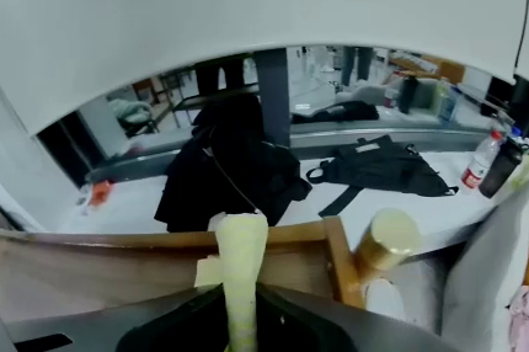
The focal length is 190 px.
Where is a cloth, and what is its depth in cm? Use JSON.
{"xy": [228, 169], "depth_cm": 50.0}
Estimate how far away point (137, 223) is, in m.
0.573
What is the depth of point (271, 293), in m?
0.089
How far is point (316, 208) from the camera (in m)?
0.487
